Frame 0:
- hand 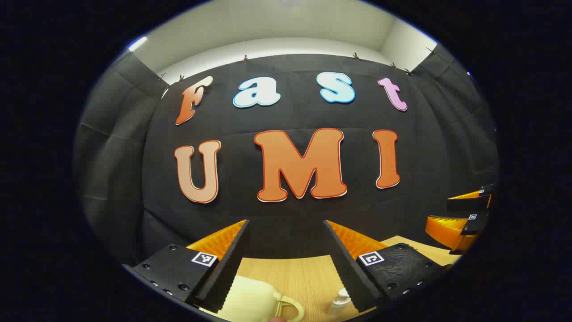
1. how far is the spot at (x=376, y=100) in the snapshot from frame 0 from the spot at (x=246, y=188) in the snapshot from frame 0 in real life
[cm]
68.9 cm
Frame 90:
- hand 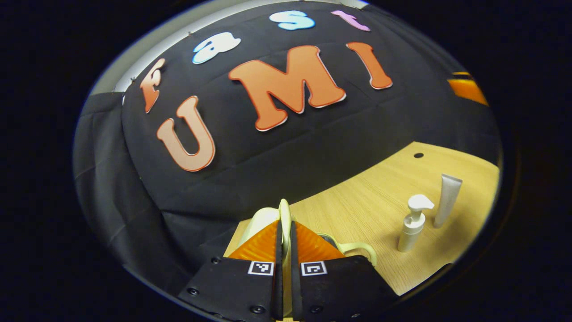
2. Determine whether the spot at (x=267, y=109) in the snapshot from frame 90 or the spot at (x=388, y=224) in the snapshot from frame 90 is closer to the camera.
The spot at (x=388, y=224) in the snapshot from frame 90
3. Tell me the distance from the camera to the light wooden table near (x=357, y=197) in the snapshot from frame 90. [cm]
19.4 cm
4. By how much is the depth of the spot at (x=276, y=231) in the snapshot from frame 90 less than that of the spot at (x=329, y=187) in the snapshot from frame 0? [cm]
35.6 cm
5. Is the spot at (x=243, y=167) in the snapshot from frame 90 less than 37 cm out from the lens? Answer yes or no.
Yes
